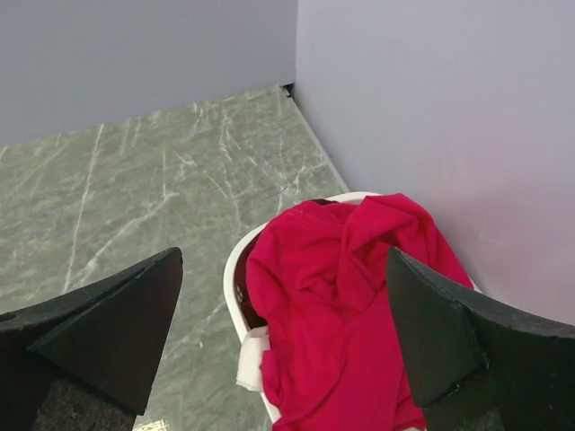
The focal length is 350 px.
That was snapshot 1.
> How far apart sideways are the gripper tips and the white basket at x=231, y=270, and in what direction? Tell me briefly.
It's 0.061 meters left.
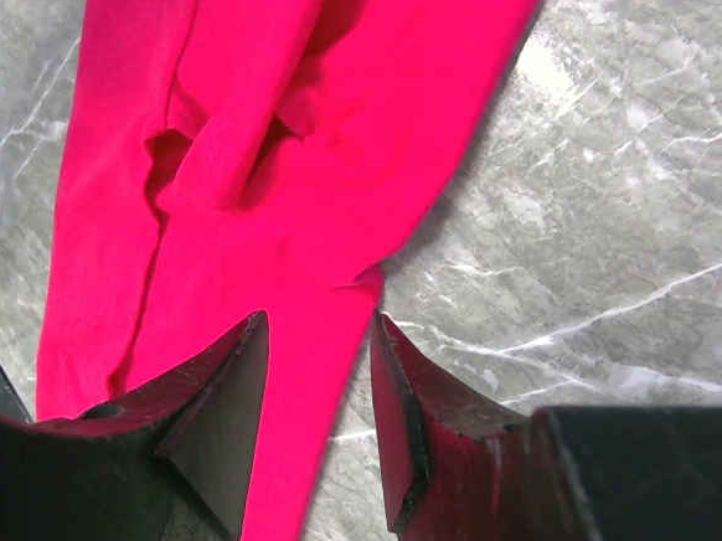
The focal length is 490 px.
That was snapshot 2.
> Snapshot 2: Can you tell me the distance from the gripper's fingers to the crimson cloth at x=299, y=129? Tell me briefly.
The gap is 0.103 meters.
